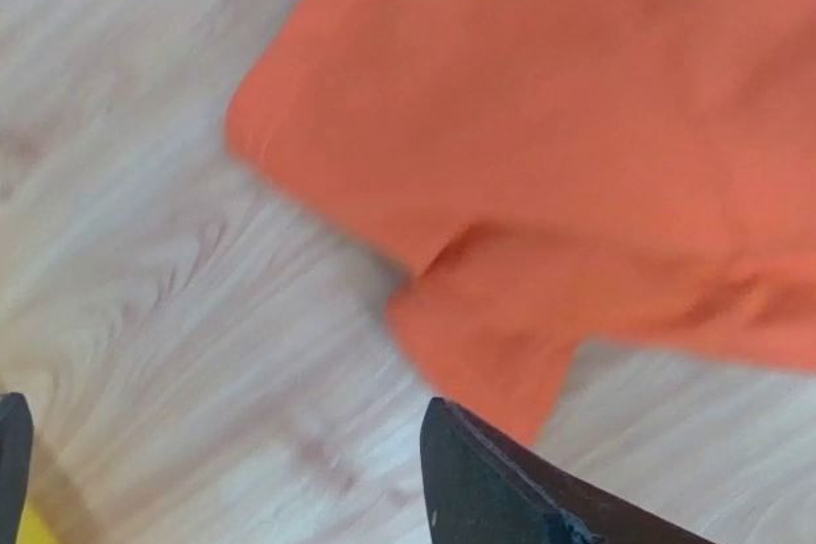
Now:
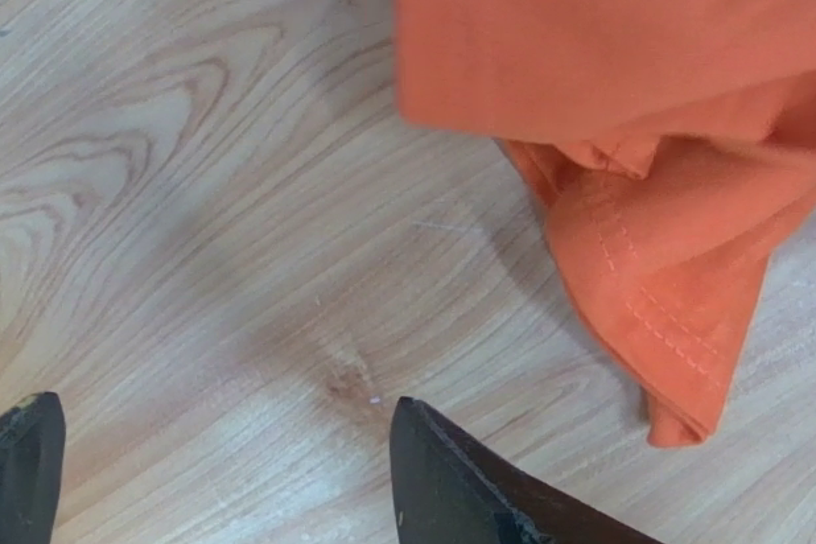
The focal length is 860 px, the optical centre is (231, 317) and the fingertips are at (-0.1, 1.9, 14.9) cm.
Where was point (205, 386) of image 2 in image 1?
[214, 448]
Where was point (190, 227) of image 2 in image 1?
[202, 331]
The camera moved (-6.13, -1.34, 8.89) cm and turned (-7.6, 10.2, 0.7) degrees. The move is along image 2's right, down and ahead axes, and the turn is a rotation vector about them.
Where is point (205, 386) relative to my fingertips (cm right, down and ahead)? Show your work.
In image 1: (214, 448)
Lens distortion: small
With the camera's turn undone = (214, 448) rotated by (7.6, -10.2, -0.7) degrees = (60, 335)
Parallax in x = 60 - 205 = -145 px
Pixels from centre = 60 - 231 = -171 px
Depth = (focal length * move right - pixels from centre * move ahead) / parallax = (860 * (-6.13) - (-171) * 8.89) / (-145) = (-5271.8 - (-1520.19)) / (-145) = -3751.61 / (-145) = 25.9 cm
Right of the camera = (x - centre x) * depth / focal length = (205 - 231) * 25.9 / 860 = -0.8 cm
Down from the camera = (y - centre y) * depth / focal length = (386 - 317) * 25.9 / 860 = 2.1 cm
Offset = (right, down, depth) - fingertips = (-0.8, 2.1, 25.9) - (-0.1, 1.9, 14.9) = (-0.7, 0.2, 11.0) cm
Would the fingertips close on that exact spot? no
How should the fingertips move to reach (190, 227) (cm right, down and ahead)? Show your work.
In image 1: (202, 331)
Lens distortion: small
With the camera's turn undone = (202, 331) rotated by (7.6, -10.2, -0.7) degrees = (45, 217)
Parallax in x = 45 - 190 = -145 px
Pixels from centre = 45 - 231 = -186 px
Depth = (focal length * move right - pixels from centre * move ahead) / parallax = (860 * (-6.13) - (-186) * 8.89) / (-145) = (-5271.8 - (-1653.54)) / (-145) = -3618.26 / (-145) = 25.0 cm
Right of the camera = (x - centre x) * depth / focal length = (190 - 231) * 25.0 / 860 = -1.2 cm
Down from the camera = (y - centre y) * depth / focal length = (227 - 317) * 25.0 / 860 = -2.6 cm
Offset = (right, down, depth) - fingertips = (-1.2, -2.6, 25.0) - (-0.1, 1.9, 14.9) = (-1.1, -4.5, 10.1) cm
Would the fingertips close on that exact spot? no
